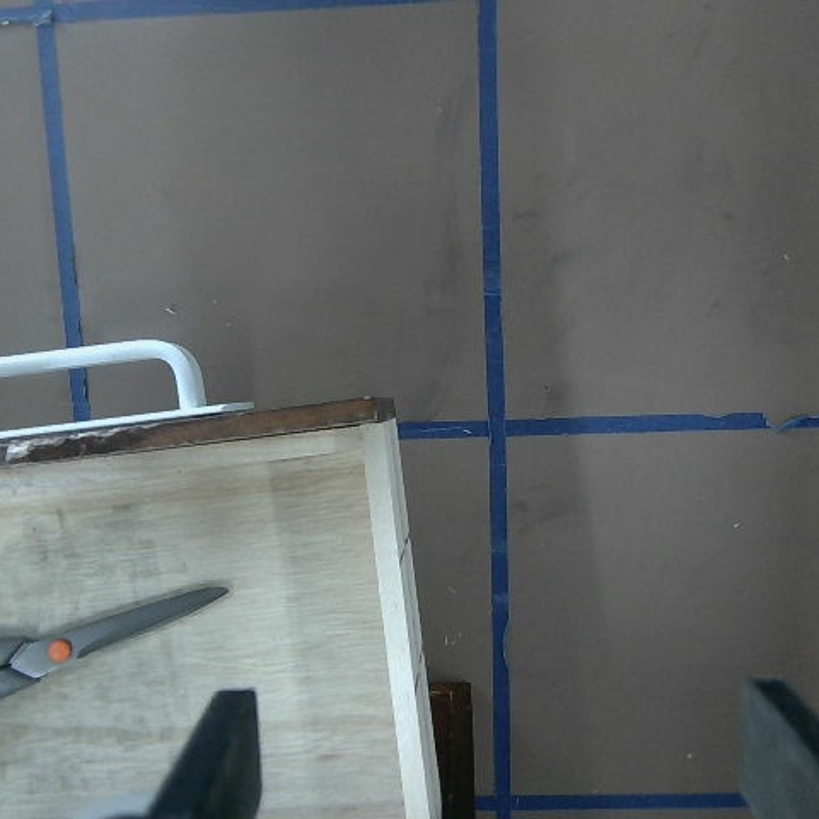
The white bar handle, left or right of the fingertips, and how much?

It comes to 14.0 cm to the left.

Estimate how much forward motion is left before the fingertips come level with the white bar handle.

It's 16.5 cm.

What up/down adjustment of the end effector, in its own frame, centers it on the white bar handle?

Offset is 6.6 cm up.

